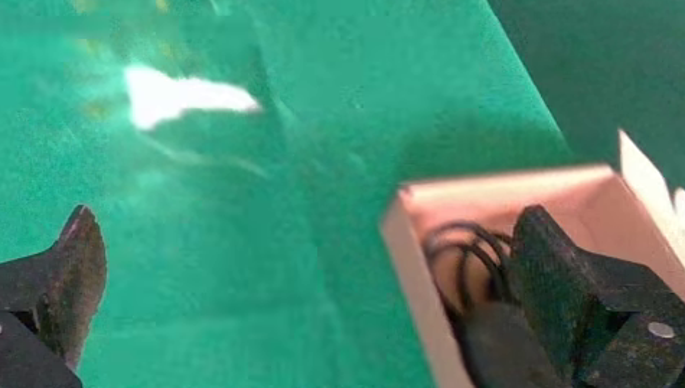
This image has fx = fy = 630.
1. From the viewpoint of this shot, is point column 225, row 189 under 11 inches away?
nope
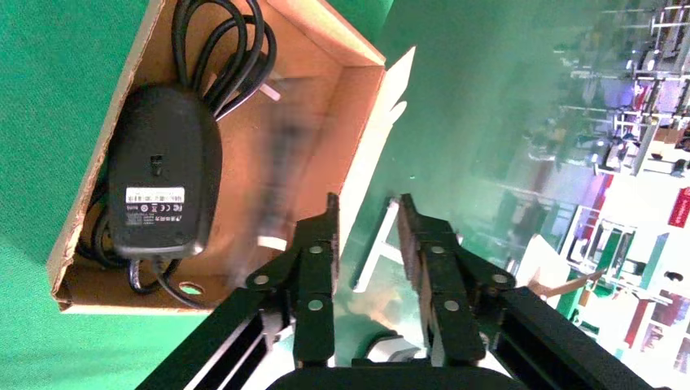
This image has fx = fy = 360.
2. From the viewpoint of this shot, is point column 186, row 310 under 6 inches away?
nope
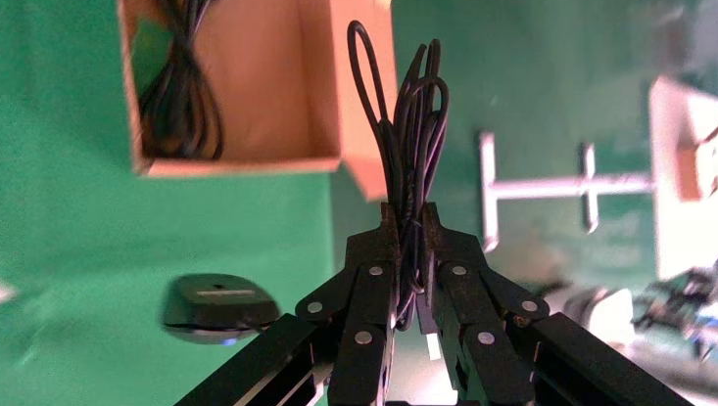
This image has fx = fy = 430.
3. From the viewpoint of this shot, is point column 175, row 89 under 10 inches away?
nope
